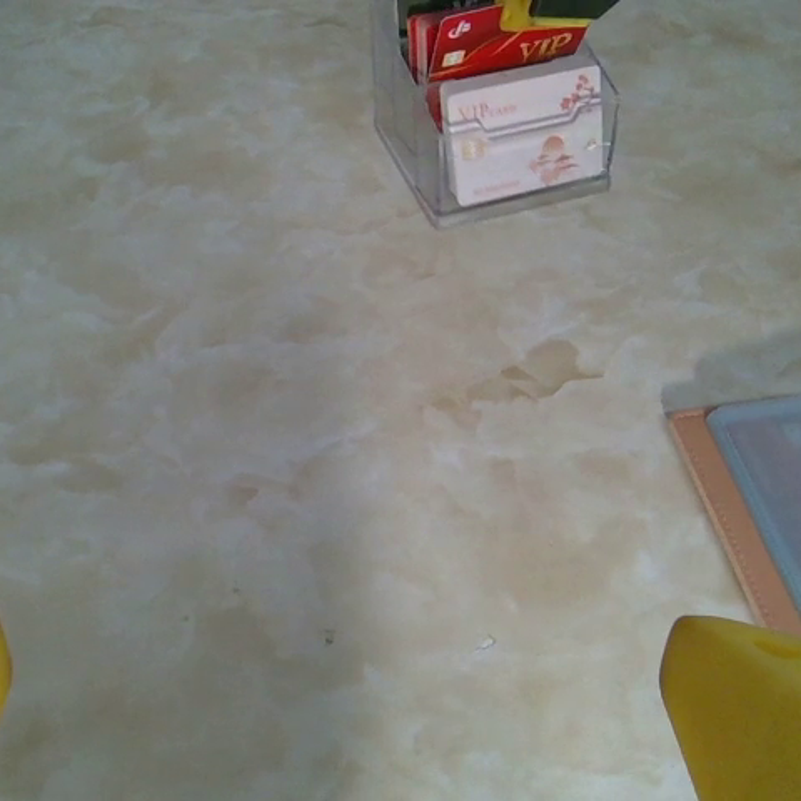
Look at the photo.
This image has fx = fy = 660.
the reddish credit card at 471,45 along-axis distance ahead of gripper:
0.299 metres
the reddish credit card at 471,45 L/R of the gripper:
right
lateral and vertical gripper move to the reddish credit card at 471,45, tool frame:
0.067 metres to the right, 0.091 metres up
